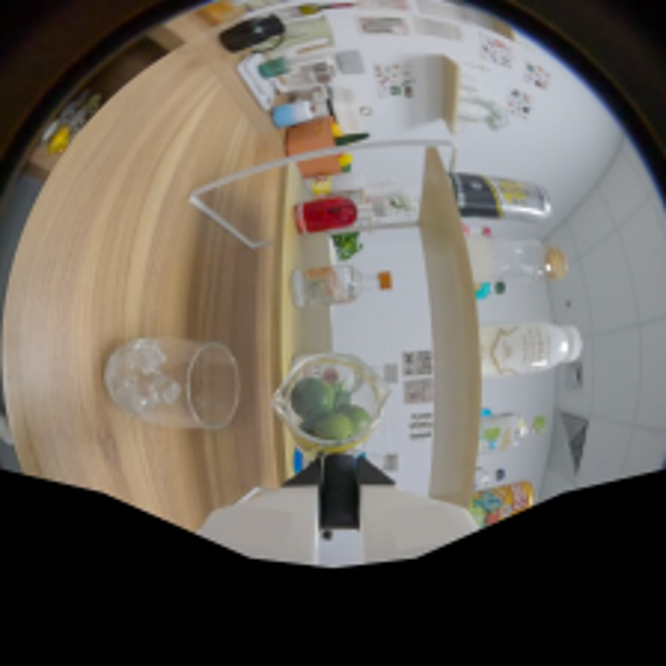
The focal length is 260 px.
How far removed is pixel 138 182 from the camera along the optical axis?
0.19 meters

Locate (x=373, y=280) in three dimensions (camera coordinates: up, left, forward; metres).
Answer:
(0.052, -0.038, 0.244)

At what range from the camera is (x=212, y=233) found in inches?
13.84

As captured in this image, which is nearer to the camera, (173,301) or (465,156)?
(173,301)

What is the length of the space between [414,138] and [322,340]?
1133 millimetres

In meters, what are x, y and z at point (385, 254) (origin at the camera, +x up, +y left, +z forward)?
(0.679, -0.436, 2.087)

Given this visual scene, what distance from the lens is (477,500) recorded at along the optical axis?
7.64 inches

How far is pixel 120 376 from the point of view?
0.494 feet

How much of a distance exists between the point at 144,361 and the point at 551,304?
2.62 m

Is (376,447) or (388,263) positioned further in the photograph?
(388,263)

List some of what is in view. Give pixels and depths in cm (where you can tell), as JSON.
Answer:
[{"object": "wooden shelf", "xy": [441, 269], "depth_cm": 27.8}, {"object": "wooden counter", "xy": [120, 254], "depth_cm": 18.9}, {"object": "tumbler", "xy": [176, 382], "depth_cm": 13.9}, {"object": "clear bottle", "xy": [316, 286]}, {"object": "red-labelled bottle", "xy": [328, 215], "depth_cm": 25.6}]

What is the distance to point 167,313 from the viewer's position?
269 millimetres

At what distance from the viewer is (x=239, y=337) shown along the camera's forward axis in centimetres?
43.1

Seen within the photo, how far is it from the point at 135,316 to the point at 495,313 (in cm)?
223.4

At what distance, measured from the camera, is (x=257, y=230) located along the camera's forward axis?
49.3 centimetres

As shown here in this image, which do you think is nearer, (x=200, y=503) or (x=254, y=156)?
(x=200, y=503)

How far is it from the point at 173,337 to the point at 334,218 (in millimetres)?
236

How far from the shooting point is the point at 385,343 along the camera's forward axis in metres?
2.01
